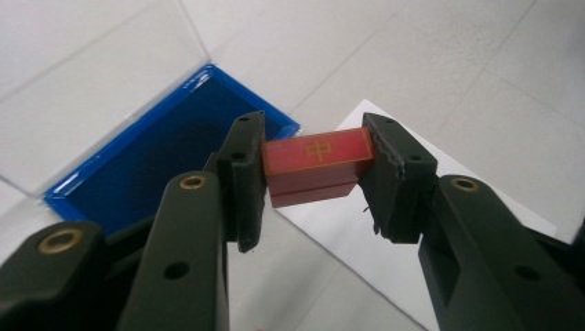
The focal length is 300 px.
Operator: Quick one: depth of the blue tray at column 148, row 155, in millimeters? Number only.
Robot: 183
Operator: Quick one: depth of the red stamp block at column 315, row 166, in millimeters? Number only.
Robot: 95
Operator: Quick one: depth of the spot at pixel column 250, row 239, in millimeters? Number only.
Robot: 87
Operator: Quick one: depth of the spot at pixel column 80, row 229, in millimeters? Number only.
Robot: 60
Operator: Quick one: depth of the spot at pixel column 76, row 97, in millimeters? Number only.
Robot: 213
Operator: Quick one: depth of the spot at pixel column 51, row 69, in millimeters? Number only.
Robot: 222
